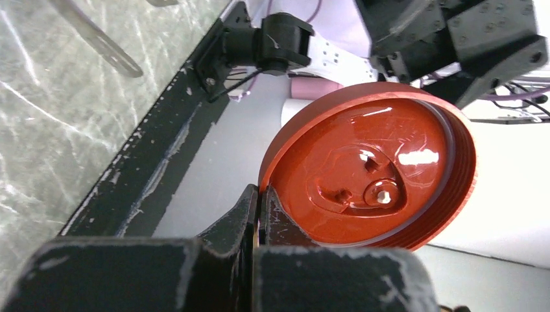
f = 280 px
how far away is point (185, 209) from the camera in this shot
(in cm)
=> 45.1 centimetres
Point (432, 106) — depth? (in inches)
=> 5.2 inches
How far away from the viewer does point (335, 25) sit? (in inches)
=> 28.1 inches
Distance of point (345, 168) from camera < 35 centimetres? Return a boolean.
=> True
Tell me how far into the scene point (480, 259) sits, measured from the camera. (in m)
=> 2.406 metres
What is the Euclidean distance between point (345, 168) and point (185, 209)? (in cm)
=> 35.8 centimetres
